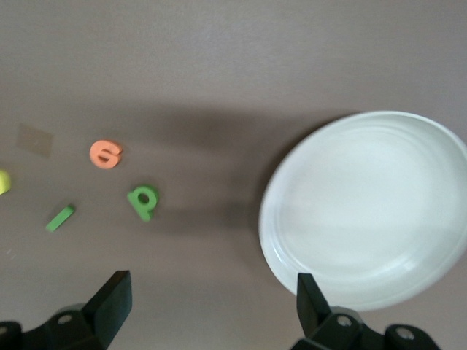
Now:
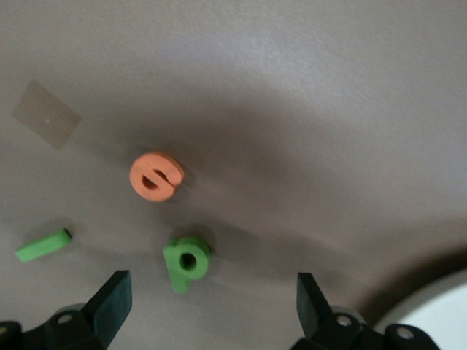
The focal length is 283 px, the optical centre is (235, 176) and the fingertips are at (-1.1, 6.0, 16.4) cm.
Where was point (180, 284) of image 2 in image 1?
[145, 215]
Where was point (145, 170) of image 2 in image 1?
[97, 152]
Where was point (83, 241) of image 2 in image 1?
[82, 208]
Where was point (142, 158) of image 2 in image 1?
[93, 145]
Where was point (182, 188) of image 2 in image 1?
[124, 156]
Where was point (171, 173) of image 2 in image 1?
[112, 149]
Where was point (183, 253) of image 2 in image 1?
[139, 194]
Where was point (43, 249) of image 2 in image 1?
[60, 220]
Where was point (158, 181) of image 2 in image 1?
[107, 156]
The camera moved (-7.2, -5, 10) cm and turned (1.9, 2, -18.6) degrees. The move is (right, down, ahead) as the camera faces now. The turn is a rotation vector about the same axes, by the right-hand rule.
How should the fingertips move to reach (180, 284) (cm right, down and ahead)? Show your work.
Match in image 1: (145, 215)
Lens distortion: small
Corrected for the turn = (145, 215) rotated by (-1.9, -2, 18.6) degrees = (124, 192)
Disparity in y = 192 - 284 = -92 px
Pixels from centre = 192 - 176 = 16 px
Depth = (focal length * move down - pixels from centre * move ahead) / disparity = (283 * (-5) - 16 * 10) / (-92) = (-1415 - 160) / (-92) = -1575 / (-92) = 17.1 cm
Right of the camera = (x - centre x) * depth / focal length = (180 - 235) * 17.1 / 283 = -3.3 cm
Down from the camera = (y - centre y) * depth / focal length = (284 - 176) * 17.1 / 283 = 6.5 cm
From the fingertips = (right, down, depth) - fingertips = (-3.3, 6.5, 17.1) - (-1.1, 6.0, 16.4) = (-2.2, 0.5, 0.7) cm
Is that point where the fingertips would close? maybe
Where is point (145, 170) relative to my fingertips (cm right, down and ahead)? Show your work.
Match in image 1: (97, 152)
Lens distortion: small
Corrected for the turn = (97, 152) rotated by (-1.9, -2, 18.6) degrees = (99, 116)
Disparity in y = 116 - 170 = -54 px
Pixels from centre = 116 - 176 = -60 px
Depth = (focal length * move down - pixels from centre * move ahead) / disparity = (283 * (-5) - (-60) * 10) / (-54) = (-1415 - (-600)) / (-54) = -815 / (-54) = 15.1 cm
Right of the camera = (x - centre x) * depth / focal length = (145 - 235) * 15.1 / 283 = -4.8 cm
Down from the camera = (y - centre y) * depth / focal length = (170 - 176) * 15.1 / 283 = -0.3 cm
From the fingertips = (right, down, depth) - fingertips = (-4.8, -0.3, 15.1) - (-1.1, 6.0, 16.4) = (-3.7, -6.3, -1.3) cm
Is that point where the fingertips would close? no
